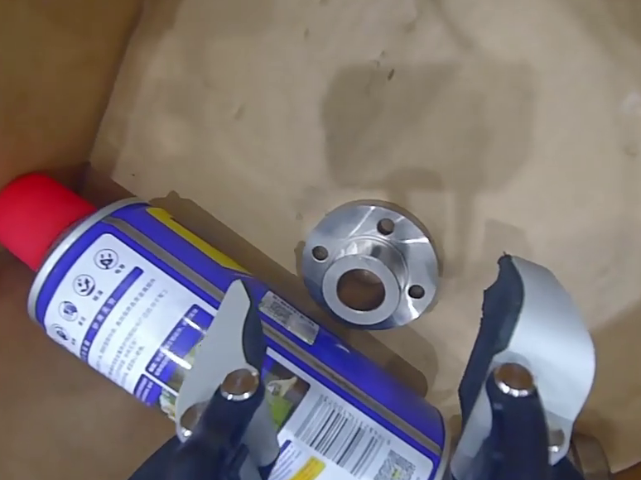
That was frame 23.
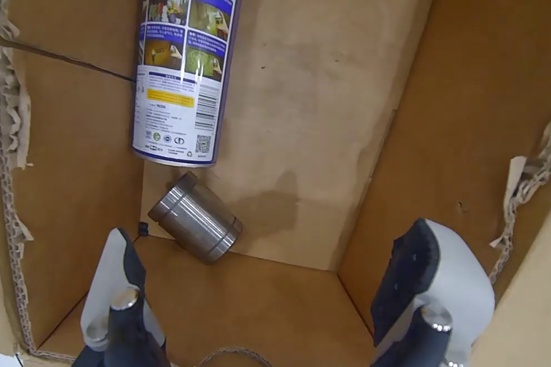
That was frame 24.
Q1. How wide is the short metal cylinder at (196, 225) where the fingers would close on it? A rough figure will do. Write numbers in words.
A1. Seven centimetres

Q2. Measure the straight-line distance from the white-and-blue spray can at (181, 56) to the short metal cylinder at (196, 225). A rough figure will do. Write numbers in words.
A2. Twelve centimetres

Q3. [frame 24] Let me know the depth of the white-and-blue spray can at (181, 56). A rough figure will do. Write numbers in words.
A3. Sixteen centimetres

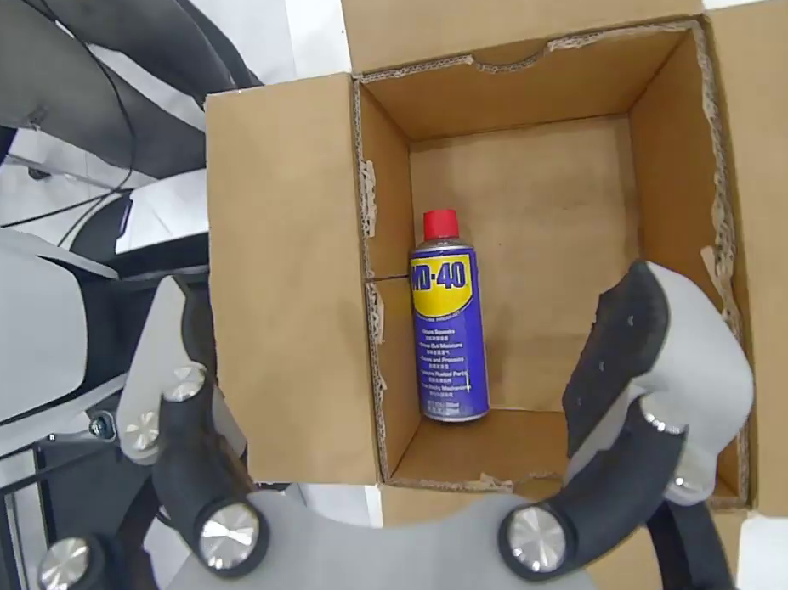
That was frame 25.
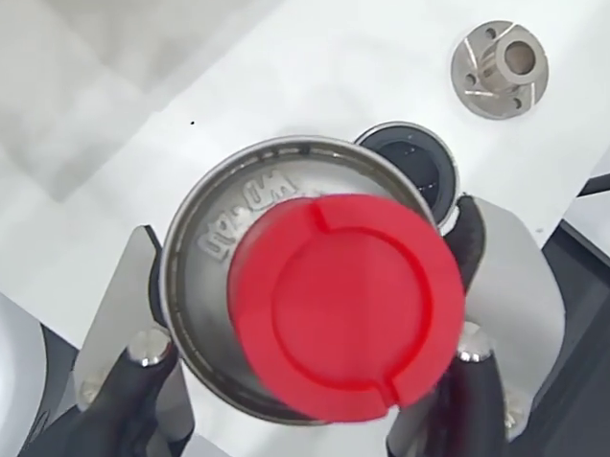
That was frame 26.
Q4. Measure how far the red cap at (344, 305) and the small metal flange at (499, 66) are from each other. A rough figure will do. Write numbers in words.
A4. Twenty-three centimetres

